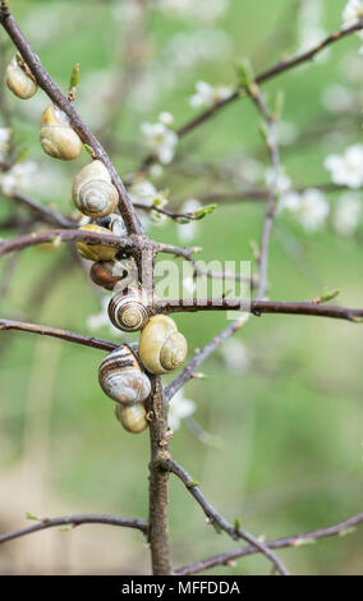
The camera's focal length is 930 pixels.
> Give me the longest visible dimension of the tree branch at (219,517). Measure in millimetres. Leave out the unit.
60
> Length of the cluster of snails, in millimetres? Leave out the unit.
142
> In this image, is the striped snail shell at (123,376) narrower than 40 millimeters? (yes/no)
Yes
